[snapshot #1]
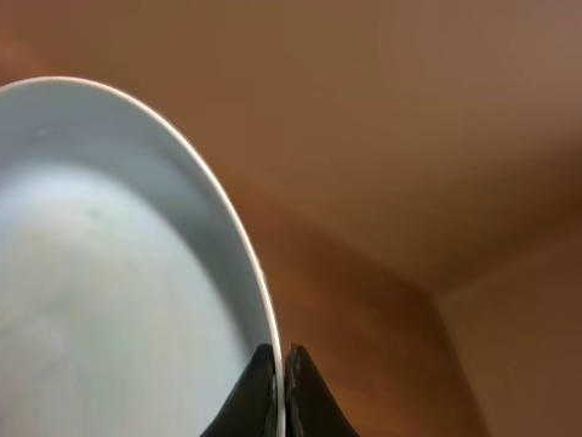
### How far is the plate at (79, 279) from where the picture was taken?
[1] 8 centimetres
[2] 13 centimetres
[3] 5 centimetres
2

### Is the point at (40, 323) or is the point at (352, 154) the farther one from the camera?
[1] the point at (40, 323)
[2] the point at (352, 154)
2

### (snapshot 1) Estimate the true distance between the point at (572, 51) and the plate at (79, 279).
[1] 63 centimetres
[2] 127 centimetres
1

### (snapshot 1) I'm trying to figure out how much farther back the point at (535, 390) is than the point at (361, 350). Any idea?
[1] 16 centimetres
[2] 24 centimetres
1

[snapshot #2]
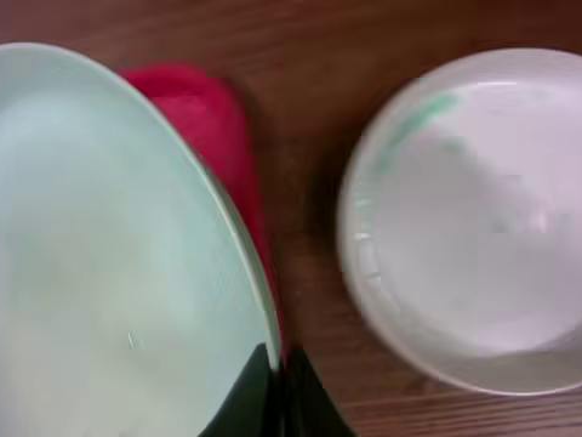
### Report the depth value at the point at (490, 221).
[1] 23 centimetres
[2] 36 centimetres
1

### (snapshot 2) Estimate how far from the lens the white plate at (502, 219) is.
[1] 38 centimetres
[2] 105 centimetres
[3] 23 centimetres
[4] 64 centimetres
3

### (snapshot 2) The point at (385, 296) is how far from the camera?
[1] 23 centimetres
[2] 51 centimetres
1

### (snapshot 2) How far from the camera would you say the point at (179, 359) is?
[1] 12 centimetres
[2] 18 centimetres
1

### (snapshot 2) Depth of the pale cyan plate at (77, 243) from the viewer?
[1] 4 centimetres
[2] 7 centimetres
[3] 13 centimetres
3

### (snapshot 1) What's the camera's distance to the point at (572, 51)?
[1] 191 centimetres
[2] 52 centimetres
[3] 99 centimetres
2

